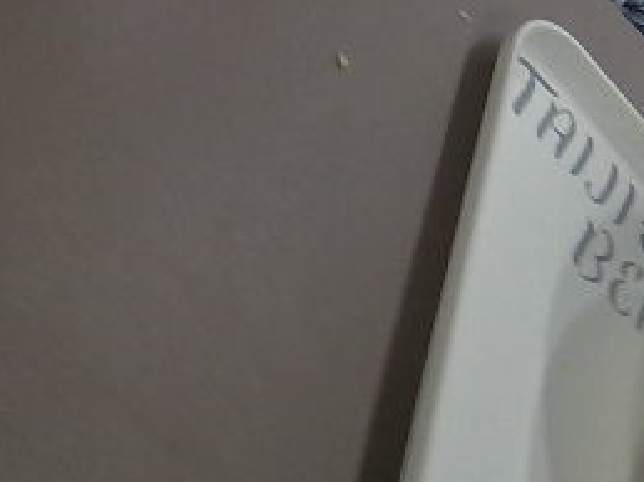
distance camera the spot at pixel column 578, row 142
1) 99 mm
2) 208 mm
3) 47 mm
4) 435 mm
4
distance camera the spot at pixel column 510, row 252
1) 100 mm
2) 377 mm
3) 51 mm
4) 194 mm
2
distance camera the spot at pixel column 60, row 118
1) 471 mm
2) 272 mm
2
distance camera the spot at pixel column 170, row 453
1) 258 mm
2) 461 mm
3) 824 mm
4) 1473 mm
1
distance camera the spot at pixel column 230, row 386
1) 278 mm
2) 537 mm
1
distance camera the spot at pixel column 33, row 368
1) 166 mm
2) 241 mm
2
